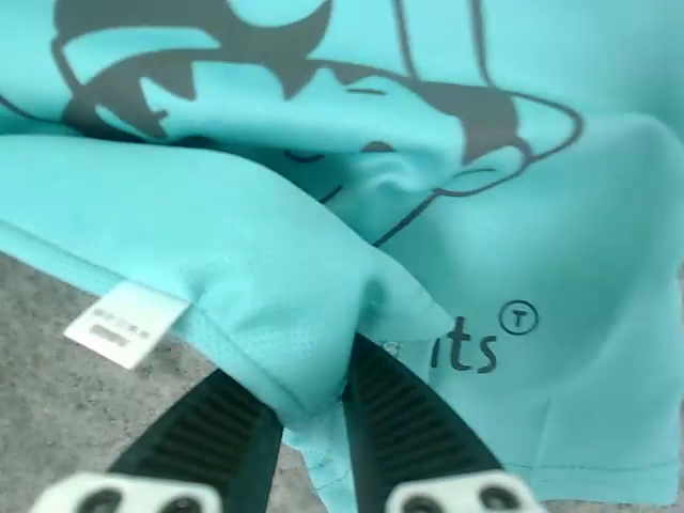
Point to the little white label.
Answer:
(123, 321)

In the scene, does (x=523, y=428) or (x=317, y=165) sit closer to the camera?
(x=317, y=165)

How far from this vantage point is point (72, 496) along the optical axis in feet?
0.23

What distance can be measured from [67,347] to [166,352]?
32 mm

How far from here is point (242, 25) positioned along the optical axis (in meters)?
0.12

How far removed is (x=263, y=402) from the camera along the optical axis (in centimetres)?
10.3

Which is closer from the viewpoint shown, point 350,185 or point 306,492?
point 350,185

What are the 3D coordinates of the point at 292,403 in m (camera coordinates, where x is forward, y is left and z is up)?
(0.113, 0.014, -0.034)

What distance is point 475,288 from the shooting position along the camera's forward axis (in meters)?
0.14

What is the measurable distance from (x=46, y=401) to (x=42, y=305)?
39mm

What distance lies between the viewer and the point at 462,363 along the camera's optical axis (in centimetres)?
15.1

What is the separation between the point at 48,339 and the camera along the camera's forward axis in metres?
0.16

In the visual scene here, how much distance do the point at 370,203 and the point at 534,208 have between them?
0.04 m

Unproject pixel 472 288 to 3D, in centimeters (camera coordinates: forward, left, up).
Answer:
(14.1, -3.5, -0.9)

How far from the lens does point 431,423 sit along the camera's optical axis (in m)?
0.09

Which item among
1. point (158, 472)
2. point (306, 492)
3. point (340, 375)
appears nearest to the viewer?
point (158, 472)

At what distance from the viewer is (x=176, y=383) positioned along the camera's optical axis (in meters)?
0.17

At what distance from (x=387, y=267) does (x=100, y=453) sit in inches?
5.24
